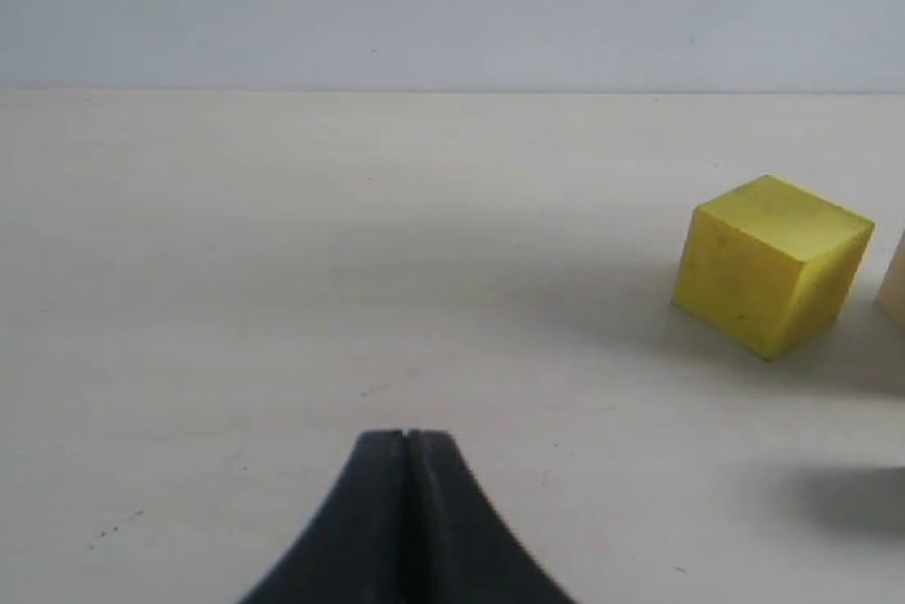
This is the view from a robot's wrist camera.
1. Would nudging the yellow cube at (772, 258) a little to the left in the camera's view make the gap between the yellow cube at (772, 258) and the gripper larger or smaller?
smaller
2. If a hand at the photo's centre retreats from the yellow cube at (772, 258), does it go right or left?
left
